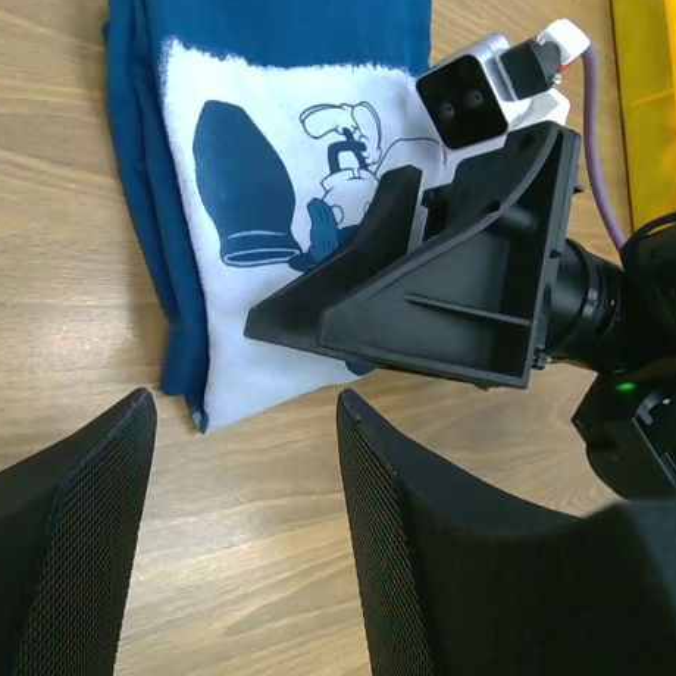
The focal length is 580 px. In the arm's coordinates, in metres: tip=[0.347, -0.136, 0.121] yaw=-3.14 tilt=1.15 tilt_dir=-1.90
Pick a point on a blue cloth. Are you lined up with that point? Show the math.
Blue cloth: pixel (274, 18)
Going straight down, the gripper lands at: (96, 411)
Offset right in the image ≈ 0.059 m
Offset up in the image ≈ 0.179 m
Image right, in the arm's axes = (cos(yaw), sin(yaw)) = (cos(-3.14), sin(-3.14)) = (-1.000, -0.002)
Image up, in the arm's axes = (-sin(yaw), cos(yaw)) = (0.002, -1.000)
Move = offset right · image right + offset up · image up = 0.059 · (-1.000, -0.002) + 0.179 · (0.002, -1.000) = (-0.059, -0.179) m
Target = tip + move = (0.347, -0.136) + (-0.059, -0.179) = (0.288, -0.315) m
Length of the move = √((-0.059)² + (-0.179)²) = 0.188 m
Lined up (within 0.02 m)? 0.188 ≥ 0.02, so no
